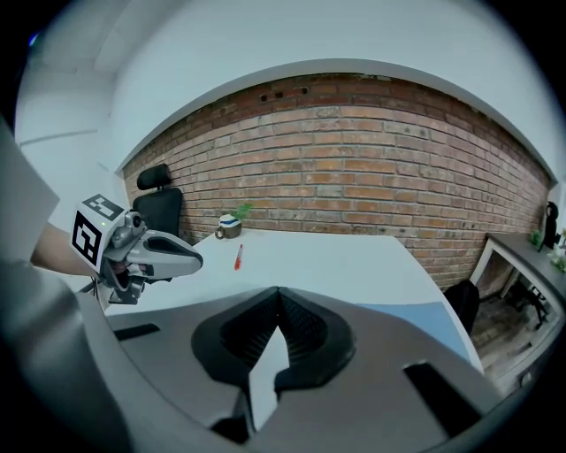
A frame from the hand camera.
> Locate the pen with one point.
[238, 258]
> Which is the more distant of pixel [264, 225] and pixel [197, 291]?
pixel [264, 225]
